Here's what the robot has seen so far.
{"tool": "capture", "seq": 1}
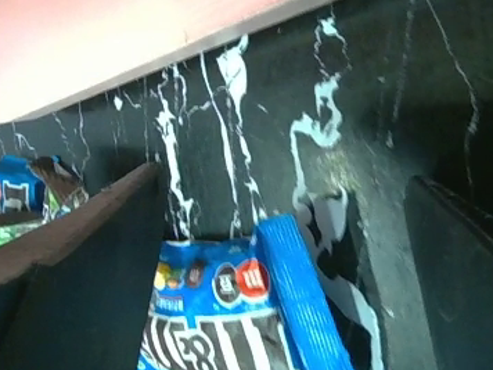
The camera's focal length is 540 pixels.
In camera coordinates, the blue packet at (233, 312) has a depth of 17.6cm.
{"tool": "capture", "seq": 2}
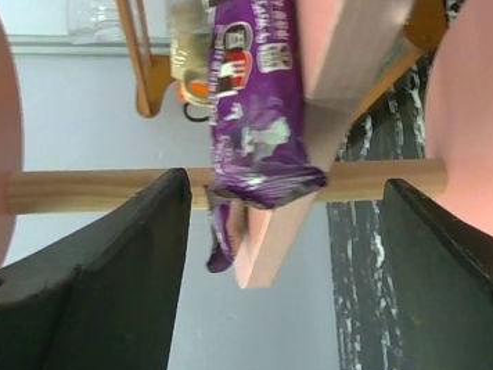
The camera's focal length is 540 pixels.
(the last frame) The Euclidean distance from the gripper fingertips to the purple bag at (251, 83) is 2.9cm.
